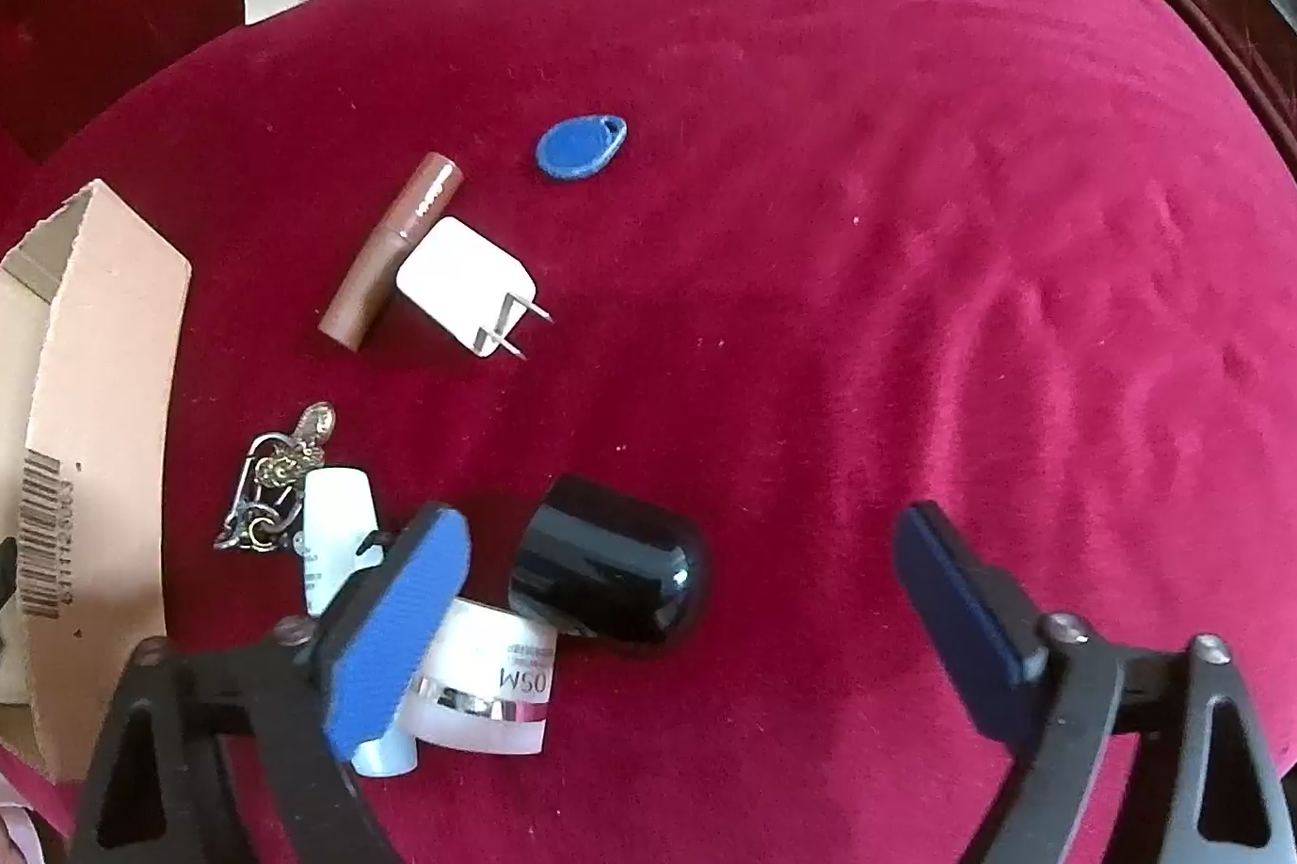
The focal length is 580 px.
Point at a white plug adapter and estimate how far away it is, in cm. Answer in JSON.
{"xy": [466, 283], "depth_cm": 15.5}
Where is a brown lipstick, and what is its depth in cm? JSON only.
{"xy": [395, 250], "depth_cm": 17.3}
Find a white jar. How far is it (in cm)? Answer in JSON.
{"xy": [489, 683], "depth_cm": 11.1}
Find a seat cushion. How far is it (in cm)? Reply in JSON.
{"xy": [885, 166], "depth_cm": 19.4}
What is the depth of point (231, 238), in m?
0.19
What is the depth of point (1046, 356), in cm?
16.8
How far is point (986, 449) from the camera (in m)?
0.16
